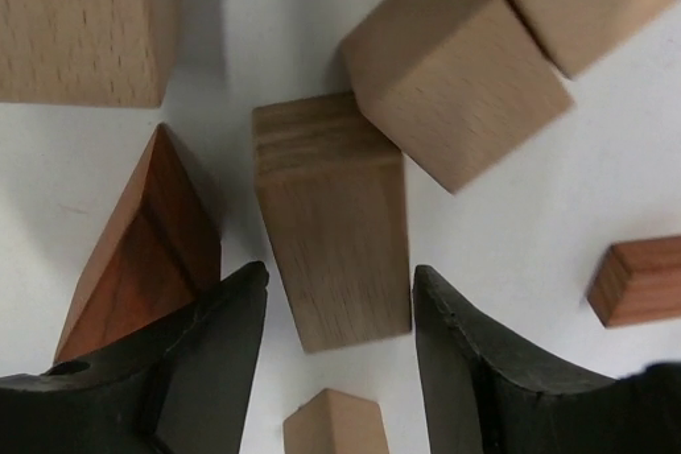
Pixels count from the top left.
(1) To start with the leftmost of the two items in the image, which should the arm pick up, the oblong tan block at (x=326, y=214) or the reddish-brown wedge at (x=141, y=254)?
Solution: the reddish-brown wedge
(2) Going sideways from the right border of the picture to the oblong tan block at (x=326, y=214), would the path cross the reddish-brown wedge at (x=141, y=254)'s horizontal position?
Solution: no
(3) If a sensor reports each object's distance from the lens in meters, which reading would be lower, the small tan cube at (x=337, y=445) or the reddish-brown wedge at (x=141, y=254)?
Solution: the reddish-brown wedge
